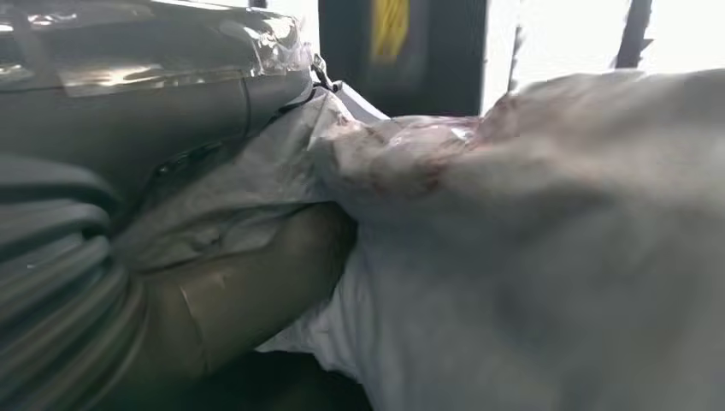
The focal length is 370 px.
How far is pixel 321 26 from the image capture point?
1.050 ft
